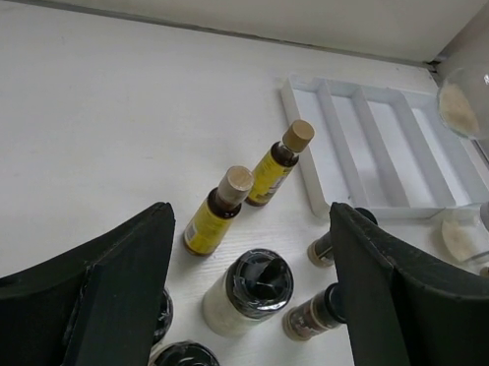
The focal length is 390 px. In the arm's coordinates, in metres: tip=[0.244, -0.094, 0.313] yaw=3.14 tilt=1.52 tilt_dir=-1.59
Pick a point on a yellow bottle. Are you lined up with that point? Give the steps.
Yellow bottle: pixel (212, 220)
Going straight down, the gripper lands at: (145, 354)
Gap right in the picture ≈ 0.037 m
Gap up in the picture ≈ 0.115 m
Picture right, in the arm's axes = (cos(yaw), sin(yaw)) = (cos(3.14), sin(3.14)) = (-1.000, 0.002)
Picture up, in the arm's axes = (-sin(yaw), cos(yaw)) = (-0.002, -1.000)
Move = gap right × picture right + gap up × picture up = 0.037 × (-1.000, 0.002) + 0.115 × (-0.002, -1.000) = (-0.037, -0.115) m
New position = tip + move = (0.244, -0.094) + (-0.037, -0.115) = (0.207, -0.209) m
Distance to move = √((-0.037)² + (-0.115)²) = 0.121 m
Lined up (within 0.02 m)? 0.121 ≥ 0.02, so no
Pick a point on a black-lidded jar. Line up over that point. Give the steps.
Black-lidded jar: pixel (319, 315)
Going straight down, the gripper lands at: (145, 354)
Gap right in the picture ≈ 0.158 m
Gap up in the picture ≈ 0.034 m
Picture right, in the arm's axes = (cos(yaw), sin(yaw)) = (cos(3.14), sin(3.14)) = (-1.000, 0.002)
Picture up, in the arm's axes = (-sin(yaw), cos(yaw)) = (-0.002, -1.000)
Move = gap right × picture right + gap up × picture up = 0.158 × (-1.000, 0.002) + 0.034 × (-0.002, -1.000) = (-0.158, -0.034) m
New position = tip + move = (0.244, -0.094) + (-0.158, -0.034) = (0.086, -0.128) m
Distance to move = √((-0.158)² + (-0.034)²) = 0.162 m
Lined up to begin with (within 0.02 m)? 0.162 ≥ 0.02, so no
